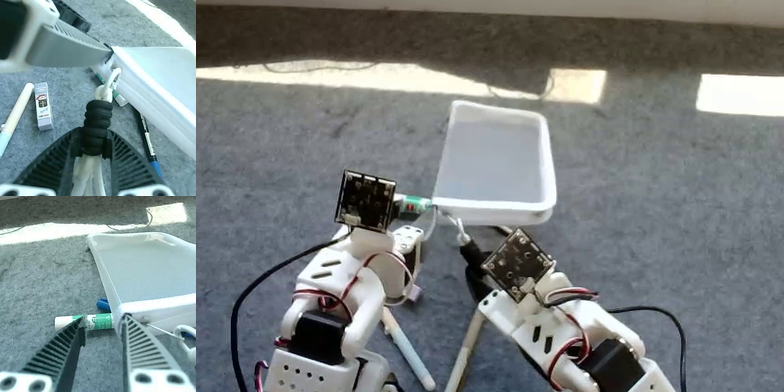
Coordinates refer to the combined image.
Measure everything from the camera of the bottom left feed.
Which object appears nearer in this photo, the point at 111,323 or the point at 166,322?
the point at 166,322

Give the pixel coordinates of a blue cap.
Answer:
(102, 304)

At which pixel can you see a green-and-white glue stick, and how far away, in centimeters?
[101,322], 23.5 centimeters

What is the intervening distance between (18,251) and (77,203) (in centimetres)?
18.1

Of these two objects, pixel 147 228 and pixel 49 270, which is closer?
pixel 49 270

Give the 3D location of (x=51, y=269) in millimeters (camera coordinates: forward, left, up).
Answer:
(301, 76, 41)

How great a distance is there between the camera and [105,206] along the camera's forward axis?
1.342ft

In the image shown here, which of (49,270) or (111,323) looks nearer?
(111,323)

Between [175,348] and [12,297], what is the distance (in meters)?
0.232

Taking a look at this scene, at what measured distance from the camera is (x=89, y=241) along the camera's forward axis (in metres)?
0.330

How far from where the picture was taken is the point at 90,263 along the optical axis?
0.308 meters

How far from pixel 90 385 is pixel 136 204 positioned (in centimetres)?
37.9

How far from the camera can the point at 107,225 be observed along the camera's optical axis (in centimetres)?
36.9

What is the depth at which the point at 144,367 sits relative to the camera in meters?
0.084

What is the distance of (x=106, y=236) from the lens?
335 mm

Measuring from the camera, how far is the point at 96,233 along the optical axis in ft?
1.114

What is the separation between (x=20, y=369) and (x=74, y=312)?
0.574ft

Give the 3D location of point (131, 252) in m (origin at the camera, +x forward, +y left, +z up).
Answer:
(0.289, -0.052, 0.065)

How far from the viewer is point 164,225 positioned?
37.2cm
